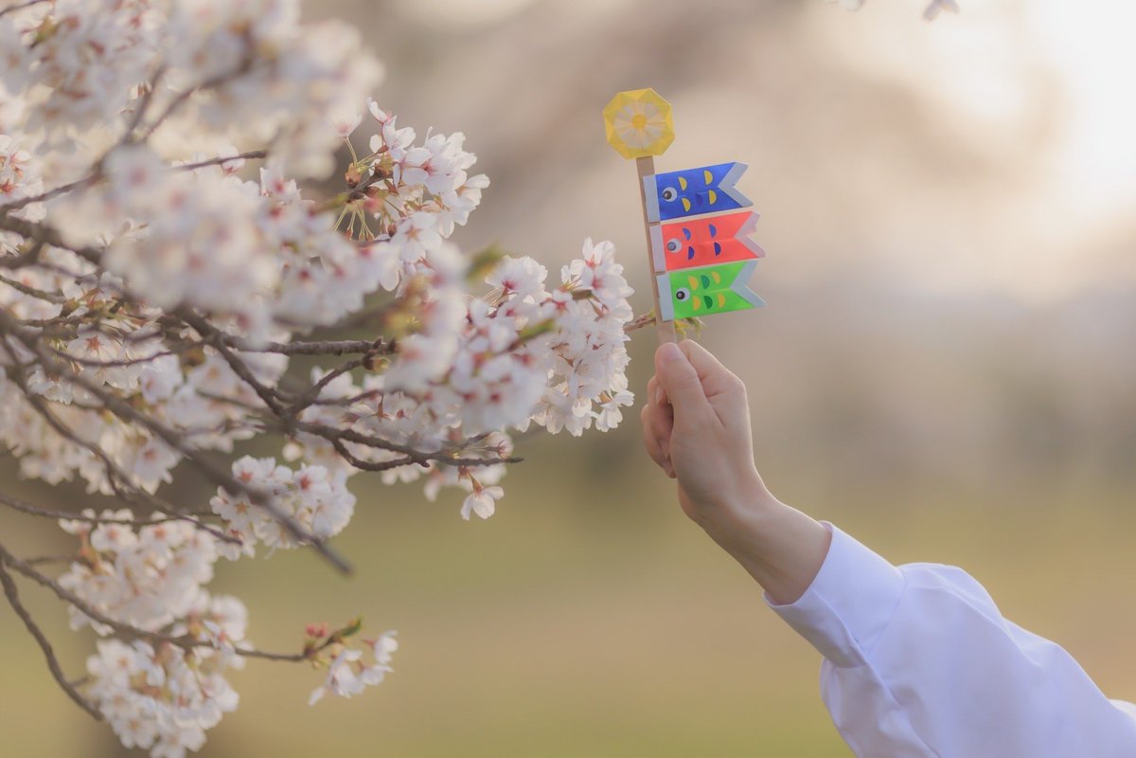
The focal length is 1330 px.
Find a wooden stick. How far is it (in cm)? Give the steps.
Location: (660, 324)
Endpoints: (640, 158), (663, 342)
Size in pixels = √((663 − 640)² + (342 − 158)²) = 185 px
Real size ≈ 12.4 cm
Distance = focal length × real size ÷ size in pixels = 1330 × 12.4 ÷ 185 = 89.1 cm
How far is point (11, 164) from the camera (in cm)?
85.0
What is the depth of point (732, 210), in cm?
89.0
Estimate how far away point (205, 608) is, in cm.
93.5
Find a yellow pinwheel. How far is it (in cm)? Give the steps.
Location: (638, 124)
Endpoints: (612, 99), (668, 147)
Size in pixels = √((668 − 612)² + (147 − 99)²) = 74 px
Real size ≈ 5.0 cm
Distance = focal length × real size ÷ size in pixels = 1330 × 5.0 ÷ 74 = 89.9 cm
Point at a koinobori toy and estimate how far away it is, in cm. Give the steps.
Location: (685, 218)
Endpoints: (632, 91), (723, 312)
Size in pixels = √((723 − 632)² + (312 − 91)²) = 239 px
Real size ≈ 15.9 cm
Distance = focal length × real size ÷ size in pixels = 1330 × 15.9 ÷ 239 = 88.5 cm
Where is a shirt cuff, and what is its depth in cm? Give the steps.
Location: (845, 602)
Endpoints: (820, 654), (870, 550)
Size in pixels = √((870 − 820)² + (654 − 550)²) = 115 px
Real size ≈ 7.3 cm
Distance = focal length × real size ÷ size in pixels = 1330 × 7.3 ÷ 115 = 84.4 cm
